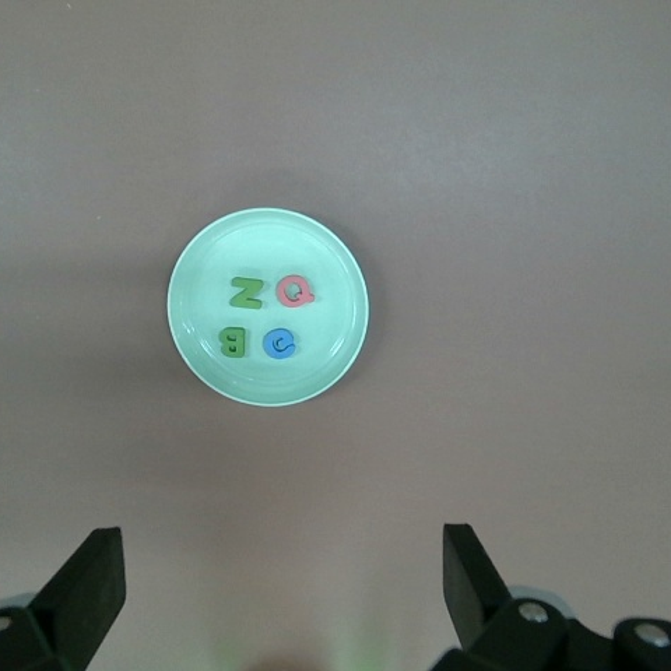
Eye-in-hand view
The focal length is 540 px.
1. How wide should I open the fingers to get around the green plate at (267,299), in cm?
19.8
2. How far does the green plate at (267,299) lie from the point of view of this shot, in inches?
21.7
